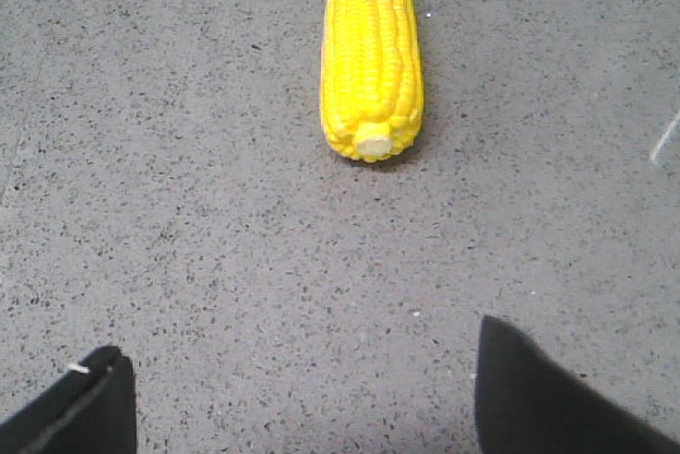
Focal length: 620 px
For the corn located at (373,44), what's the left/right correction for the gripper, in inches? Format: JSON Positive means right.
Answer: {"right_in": 1.3}
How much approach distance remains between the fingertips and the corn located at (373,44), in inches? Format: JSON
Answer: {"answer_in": 8.4}
